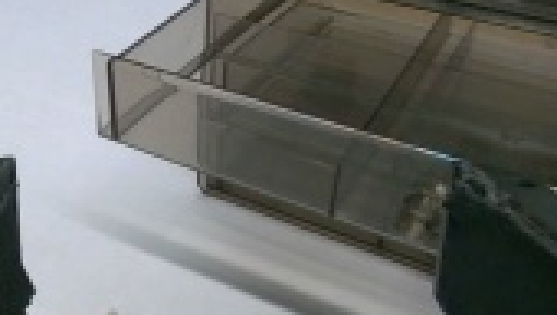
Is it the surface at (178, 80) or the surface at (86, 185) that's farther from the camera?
surface at (86, 185)
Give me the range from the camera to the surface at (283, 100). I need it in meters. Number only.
0.28
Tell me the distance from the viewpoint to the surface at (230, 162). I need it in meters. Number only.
0.20
